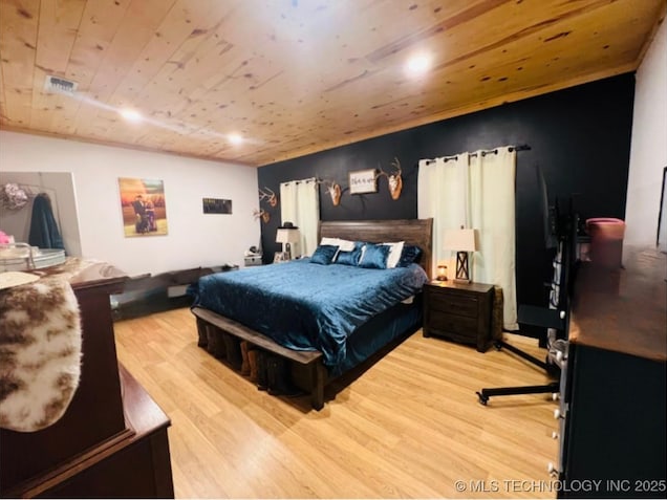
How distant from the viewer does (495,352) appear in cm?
267

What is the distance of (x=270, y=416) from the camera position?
75.4 inches

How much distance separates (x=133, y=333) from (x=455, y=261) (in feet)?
12.9

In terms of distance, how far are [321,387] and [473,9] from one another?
251 cm

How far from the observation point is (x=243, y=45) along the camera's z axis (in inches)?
69.5

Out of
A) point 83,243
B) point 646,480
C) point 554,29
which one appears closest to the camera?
point 646,480

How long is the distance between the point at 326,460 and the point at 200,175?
4.61m

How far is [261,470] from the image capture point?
1513 millimetres

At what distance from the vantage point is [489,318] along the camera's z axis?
110 inches

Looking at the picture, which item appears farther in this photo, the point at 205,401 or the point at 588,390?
the point at 205,401

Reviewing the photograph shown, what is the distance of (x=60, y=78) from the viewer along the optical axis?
2.08 m

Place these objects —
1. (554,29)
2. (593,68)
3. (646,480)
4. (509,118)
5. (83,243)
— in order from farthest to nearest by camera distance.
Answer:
(83,243) > (509,118) > (593,68) > (554,29) > (646,480)

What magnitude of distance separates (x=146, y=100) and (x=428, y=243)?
3.25 meters

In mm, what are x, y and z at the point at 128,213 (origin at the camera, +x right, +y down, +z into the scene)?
(-2967, -526, 3992)

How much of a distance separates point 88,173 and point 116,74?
2.28 metres

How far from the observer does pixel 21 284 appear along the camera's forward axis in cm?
55

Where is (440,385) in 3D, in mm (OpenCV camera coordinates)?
(855, 1080, 2196)

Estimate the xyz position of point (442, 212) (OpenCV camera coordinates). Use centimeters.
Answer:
(128, -44, 325)

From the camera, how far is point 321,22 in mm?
1577

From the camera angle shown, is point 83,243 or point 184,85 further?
point 83,243

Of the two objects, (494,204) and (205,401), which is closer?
(205,401)

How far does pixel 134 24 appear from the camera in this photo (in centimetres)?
156

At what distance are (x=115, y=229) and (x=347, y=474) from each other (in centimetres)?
424
